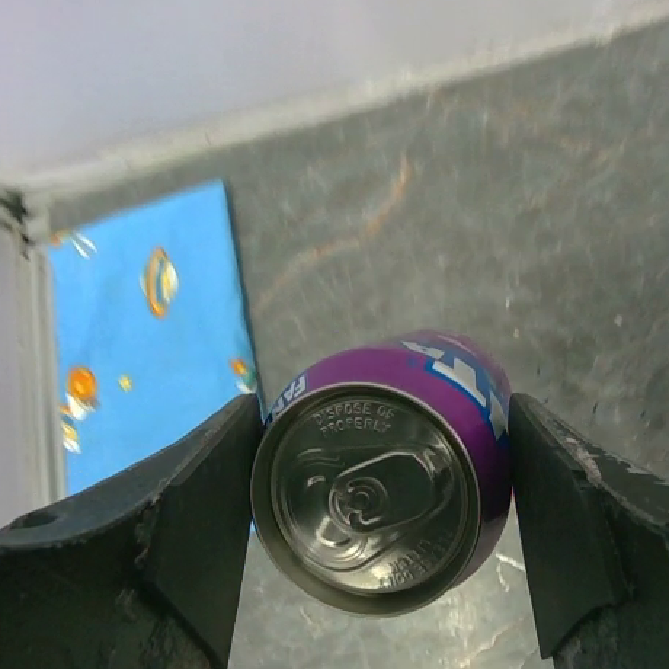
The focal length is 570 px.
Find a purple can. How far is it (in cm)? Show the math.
Position in the image: (380, 492)
Opposite edges: (379, 344), (383, 616)
Size in pixels = √((383 - 379)² + (616 - 344)²) = 272 px
Real size ≈ 6.2 cm
Distance = focal length · real size / size in pixels = 570 · 6.2 / 272 = 13.0 cm
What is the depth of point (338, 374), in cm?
12.9
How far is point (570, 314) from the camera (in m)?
0.412
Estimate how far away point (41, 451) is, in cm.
50.4
